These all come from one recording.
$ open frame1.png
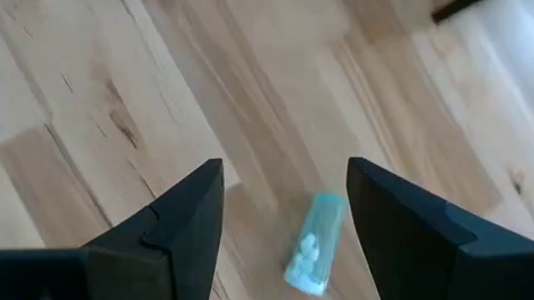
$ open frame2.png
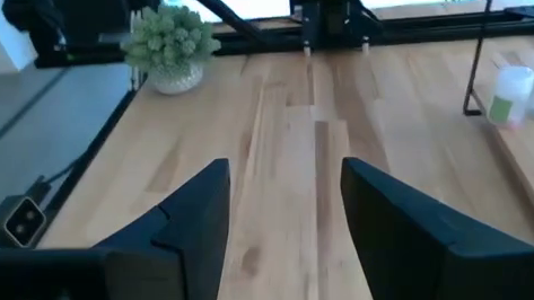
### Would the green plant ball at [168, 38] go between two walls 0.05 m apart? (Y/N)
N.

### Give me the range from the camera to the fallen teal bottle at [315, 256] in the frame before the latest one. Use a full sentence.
The picture puts the fallen teal bottle at [315, 256] in the frame before the latest one at a depth of 0.249 m.

